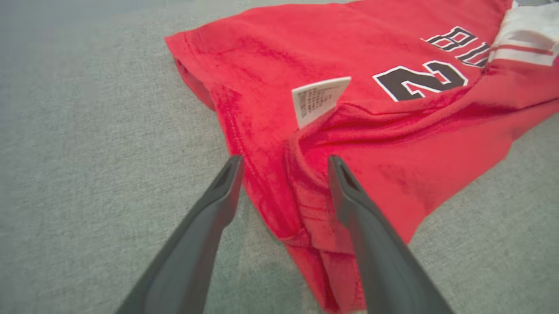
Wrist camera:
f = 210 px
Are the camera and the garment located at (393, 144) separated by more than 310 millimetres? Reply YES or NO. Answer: NO.
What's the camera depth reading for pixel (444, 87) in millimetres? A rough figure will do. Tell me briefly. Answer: Pixel (444, 87) is at a depth of 173 millimetres.
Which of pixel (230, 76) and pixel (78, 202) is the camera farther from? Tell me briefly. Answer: Ranking pixel (230, 76) and pixel (78, 202) by depth, the farther comes out as pixel (230, 76).
